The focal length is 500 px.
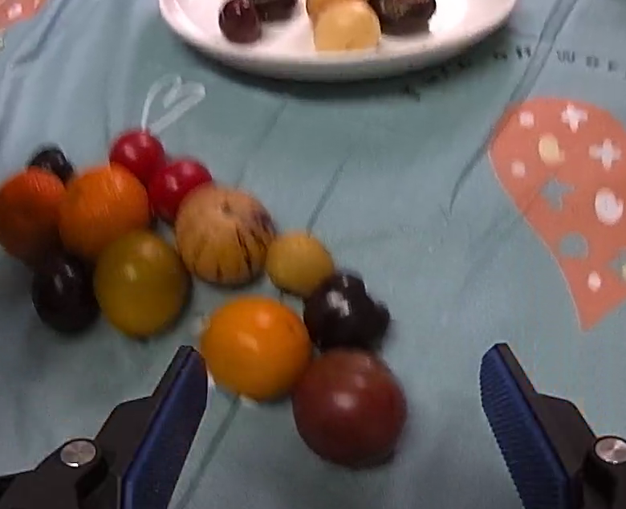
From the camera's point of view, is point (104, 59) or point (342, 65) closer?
point (342, 65)

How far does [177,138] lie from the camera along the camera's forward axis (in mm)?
260

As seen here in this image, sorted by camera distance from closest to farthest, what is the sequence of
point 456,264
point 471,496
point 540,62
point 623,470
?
1. point 623,470
2. point 471,496
3. point 456,264
4. point 540,62

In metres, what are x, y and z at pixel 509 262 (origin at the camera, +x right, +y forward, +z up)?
(0.086, 0.205, -0.004)

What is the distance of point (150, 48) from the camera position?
12.25 inches

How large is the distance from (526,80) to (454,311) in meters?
0.16

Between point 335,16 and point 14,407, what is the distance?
258mm

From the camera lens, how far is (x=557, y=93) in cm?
25.6

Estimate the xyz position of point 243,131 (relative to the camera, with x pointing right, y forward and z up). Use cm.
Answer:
(-3.8, 25.8, 6.6)

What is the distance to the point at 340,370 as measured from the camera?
15.8cm

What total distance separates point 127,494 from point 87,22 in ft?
1.31

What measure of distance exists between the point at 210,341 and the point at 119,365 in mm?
55

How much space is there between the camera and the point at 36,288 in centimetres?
19.5

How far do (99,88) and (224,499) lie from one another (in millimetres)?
263

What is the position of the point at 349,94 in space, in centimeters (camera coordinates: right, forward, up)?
(2.0, 26.8, 9.0)

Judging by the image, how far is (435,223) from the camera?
0.22 m

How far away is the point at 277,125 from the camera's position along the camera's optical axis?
0.846ft

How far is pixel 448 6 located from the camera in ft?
1.00

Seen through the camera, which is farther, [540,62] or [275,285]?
[540,62]

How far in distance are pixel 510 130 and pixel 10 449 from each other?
29.2 cm

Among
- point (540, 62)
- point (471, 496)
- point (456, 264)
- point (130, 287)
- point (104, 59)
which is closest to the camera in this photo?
point (471, 496)

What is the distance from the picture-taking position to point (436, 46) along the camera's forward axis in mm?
236
